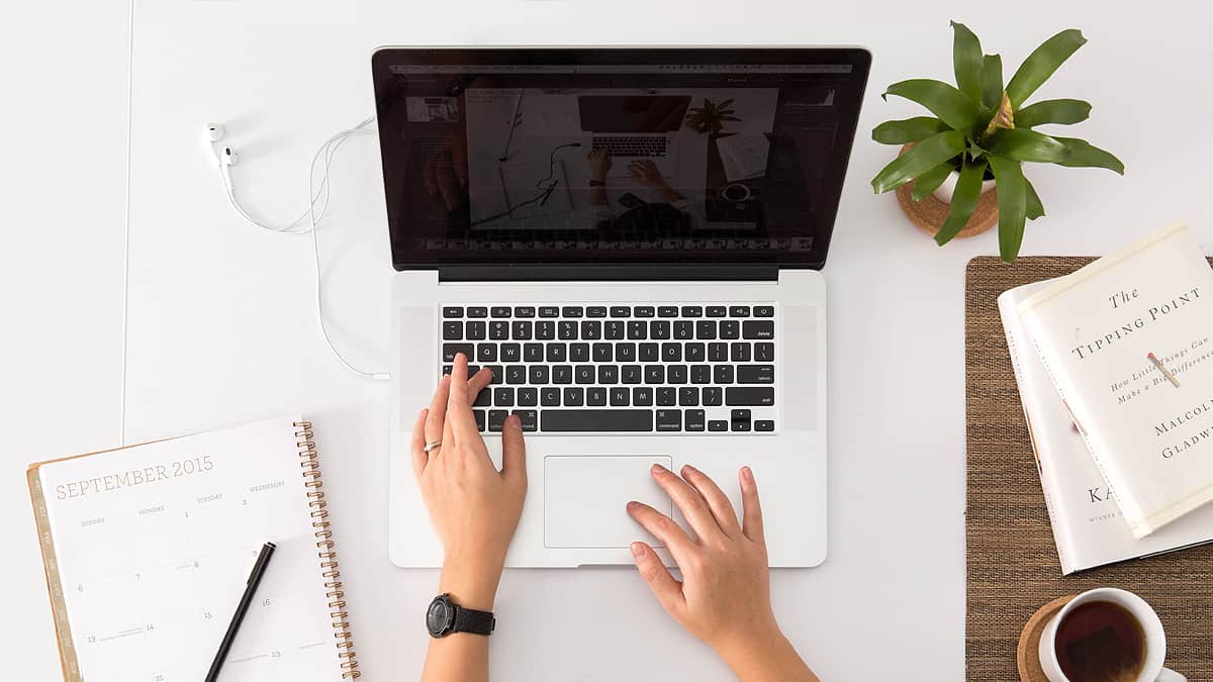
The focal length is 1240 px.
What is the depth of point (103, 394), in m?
1.04
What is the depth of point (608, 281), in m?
1.03
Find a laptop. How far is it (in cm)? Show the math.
Position in the image: (617, 277)
Edges: (576, 52), (671, 565)
Size in the image = sqrt((671 - 576)^2 + (565 - 52)^2) = 522 px
Physical size ≈ 42.4 cm
Depth = focal length * physical size / size in the image = 1240 * 42.4 / 522 = 100.7 cm
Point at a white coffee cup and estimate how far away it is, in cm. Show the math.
Position in the image: (1136, 613)
Edges: (1044, 628), (1165, 641)
Size in the image = sqrt((1165 - 1044)^2 + (641 - 628)^2) = 122 px
Physical size ≈ 9.3 cm
Depth = focal length * physical size / size in the image = 1240 * 9.3 / 122 = 94.5 cm
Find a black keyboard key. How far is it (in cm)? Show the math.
Position in the image: (595, 420)
Edges: (539, 420), (651, 420)
Size in the image = 651 - 539 = 112 px
Physical size ≈ 9.2 cm
Depth = focal length * physical size / size in the image = 1240 * 9.2 / 112 = 101.9 cm
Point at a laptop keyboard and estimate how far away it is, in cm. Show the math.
Position in the image: (619, 367)
Edges: (442, 357), (774, 374)
Size in the image = sqrt((774 - 442)^2 + (374 - 357)^2) = 332 px
Physical size ≈ 27.1 cm
Depth = focal length * physical size / size in the image = 1240 * 27.1 / 332 = 101.2 cm
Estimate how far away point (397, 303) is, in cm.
102.3
